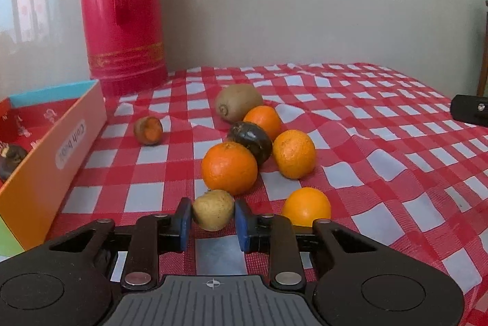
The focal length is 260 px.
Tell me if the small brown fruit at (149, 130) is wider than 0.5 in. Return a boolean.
true
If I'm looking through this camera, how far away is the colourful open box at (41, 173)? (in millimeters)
about 159 mm
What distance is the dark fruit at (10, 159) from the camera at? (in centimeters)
about 19.6 cm
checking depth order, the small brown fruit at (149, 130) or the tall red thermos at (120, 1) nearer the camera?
the small brown fruit
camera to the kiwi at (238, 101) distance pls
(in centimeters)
about 27.8 cm
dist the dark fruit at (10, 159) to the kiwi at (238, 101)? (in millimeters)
about 250 mm
